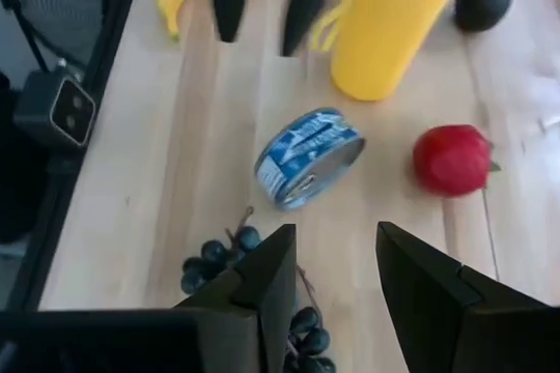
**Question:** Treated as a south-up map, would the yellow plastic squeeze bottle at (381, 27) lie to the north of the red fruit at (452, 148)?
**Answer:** no

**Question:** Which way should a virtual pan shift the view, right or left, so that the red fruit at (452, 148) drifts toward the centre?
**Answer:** right

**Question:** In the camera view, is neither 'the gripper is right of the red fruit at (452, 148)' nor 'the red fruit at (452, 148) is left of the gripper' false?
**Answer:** no

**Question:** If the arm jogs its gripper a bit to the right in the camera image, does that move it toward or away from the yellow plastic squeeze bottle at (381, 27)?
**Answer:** toward

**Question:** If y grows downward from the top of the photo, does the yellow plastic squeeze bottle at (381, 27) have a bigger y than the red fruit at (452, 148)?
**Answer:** no

